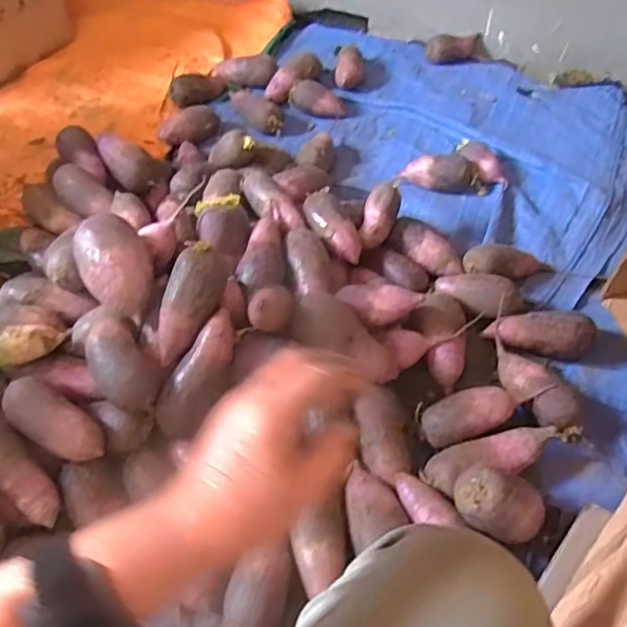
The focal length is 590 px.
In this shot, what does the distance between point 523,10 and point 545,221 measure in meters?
0.56

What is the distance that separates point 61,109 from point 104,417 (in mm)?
893

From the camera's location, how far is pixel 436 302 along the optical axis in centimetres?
90.4

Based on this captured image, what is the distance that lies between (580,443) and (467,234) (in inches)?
16.38

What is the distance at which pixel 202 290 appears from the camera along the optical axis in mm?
771

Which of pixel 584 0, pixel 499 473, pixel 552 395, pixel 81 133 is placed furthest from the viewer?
pixel 584 0

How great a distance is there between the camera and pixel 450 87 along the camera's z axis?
1338 millimetres

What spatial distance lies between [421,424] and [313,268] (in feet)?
0.92

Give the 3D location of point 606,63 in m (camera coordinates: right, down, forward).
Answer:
(0.634, -0.540, 1.273)

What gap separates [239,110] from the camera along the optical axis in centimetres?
129.5

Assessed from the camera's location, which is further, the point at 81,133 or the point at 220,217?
the point at 81,133

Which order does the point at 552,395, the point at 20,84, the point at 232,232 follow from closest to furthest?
the point at 552,395
the point at 232,232
the point at 20,84

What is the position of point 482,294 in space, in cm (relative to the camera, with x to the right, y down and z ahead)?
(26.2, -2.9, 91.3)

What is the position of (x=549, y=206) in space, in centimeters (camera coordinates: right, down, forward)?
(43.5, -19.7, 108.8)

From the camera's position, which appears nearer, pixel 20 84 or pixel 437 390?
pixel 437 390

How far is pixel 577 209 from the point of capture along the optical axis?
107.8 centimetres

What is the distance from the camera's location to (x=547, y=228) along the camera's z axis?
3.511 ft

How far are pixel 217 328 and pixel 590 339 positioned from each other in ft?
1.80

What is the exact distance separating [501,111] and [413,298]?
0.65 metres

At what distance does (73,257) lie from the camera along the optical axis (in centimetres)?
82.3

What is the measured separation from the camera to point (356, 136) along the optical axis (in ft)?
4.15

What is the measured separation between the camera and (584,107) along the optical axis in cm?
125.5

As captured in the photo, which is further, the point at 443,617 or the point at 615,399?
the point at 615,399
